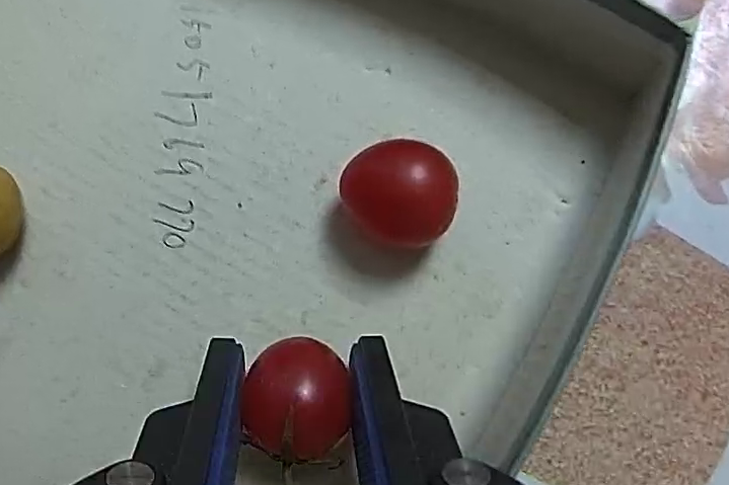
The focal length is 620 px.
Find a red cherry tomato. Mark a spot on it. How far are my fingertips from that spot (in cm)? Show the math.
Where the fingertips would meet: at (297, 373), depth ≈ 12.9 cm
Red cherry tomato: at (298, 386), depth ≈ 10.5 cm
Forward = object depth − fingertip depth = 10.5 − 12.9 = -2.4 cm
Right of the fingertips ≈ 0.0 cm
Down from the fingertips ≈ -0.5 cm
Total distance = √(forward² + right² + down²) = √((-2.4)² + 0.0² + (-0.5)²) = 2.5 cm
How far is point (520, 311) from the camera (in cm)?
12.9
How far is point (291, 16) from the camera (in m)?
0.151
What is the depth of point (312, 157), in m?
0.143
